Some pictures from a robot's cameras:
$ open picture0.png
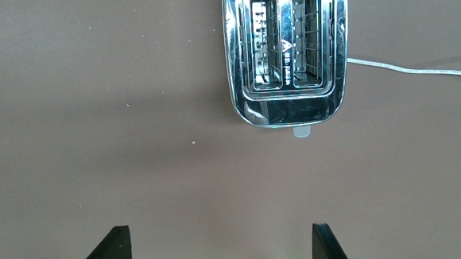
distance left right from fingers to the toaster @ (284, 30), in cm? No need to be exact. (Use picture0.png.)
Right by 7 cm.
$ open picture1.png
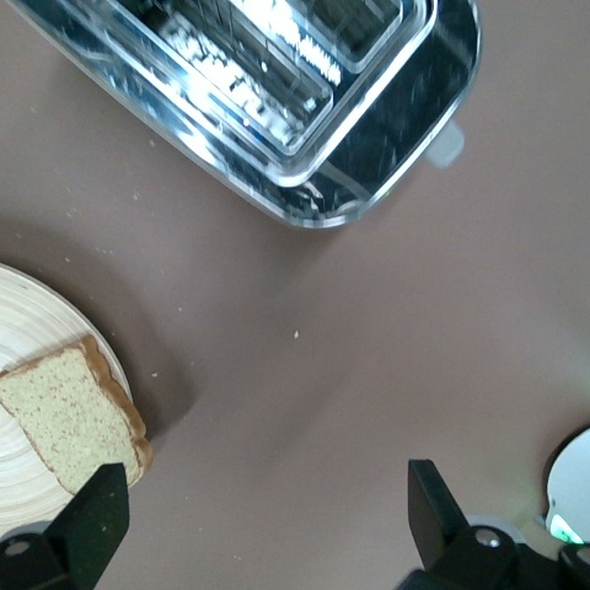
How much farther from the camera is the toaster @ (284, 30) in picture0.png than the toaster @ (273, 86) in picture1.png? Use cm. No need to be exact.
8 cm.
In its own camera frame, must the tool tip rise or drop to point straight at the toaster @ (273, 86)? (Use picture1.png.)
Up.
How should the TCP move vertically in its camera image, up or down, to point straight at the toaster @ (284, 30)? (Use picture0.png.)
Up.
